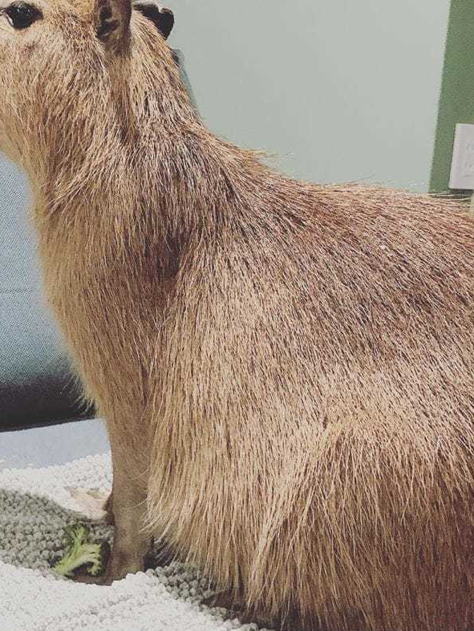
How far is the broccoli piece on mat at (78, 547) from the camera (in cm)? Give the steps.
Edge pixels: (74, 525), (74, 576)
True span ≈ 6.9 cm
Apparent span = 576 − 525 = 51 px
Focal length ≈ 860 px
Distance from the camera = focal length × true span / apparent span = 860 × 6.9 / 51 = 116.4 cm
